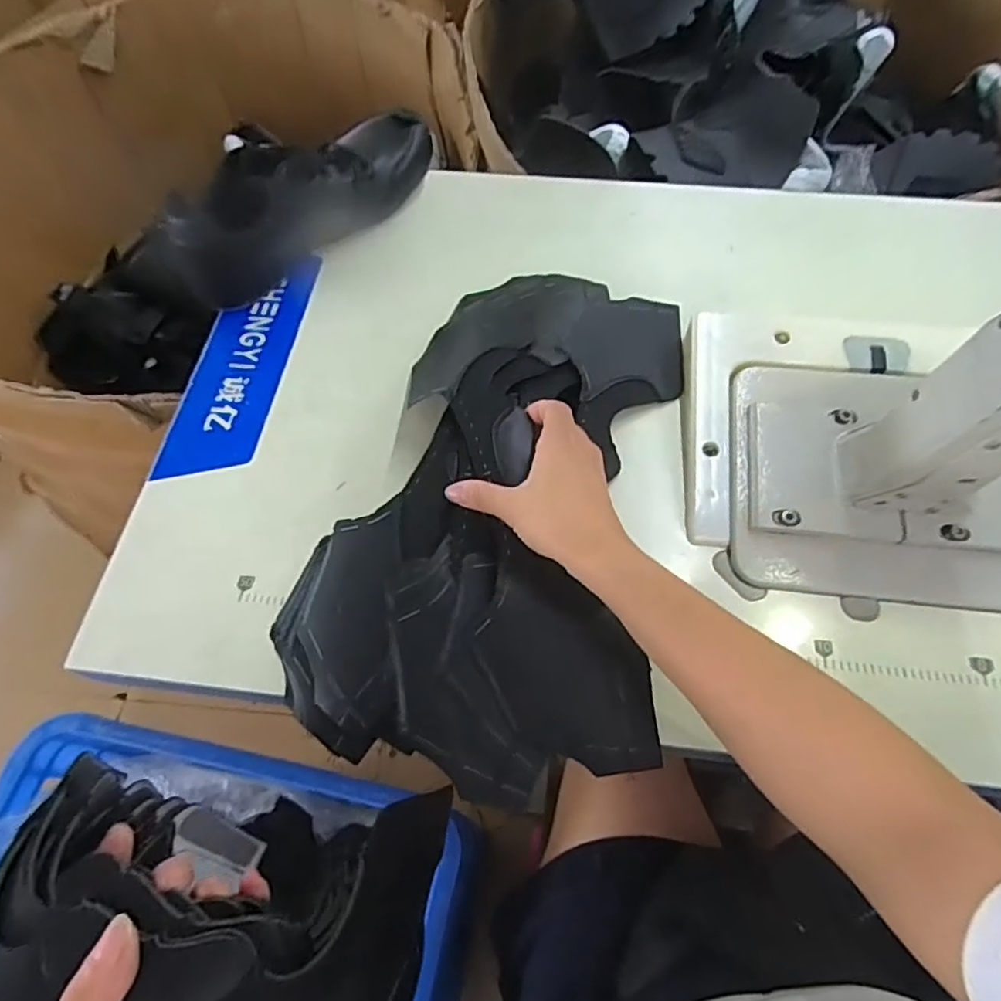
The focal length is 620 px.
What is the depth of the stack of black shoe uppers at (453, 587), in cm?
43.8
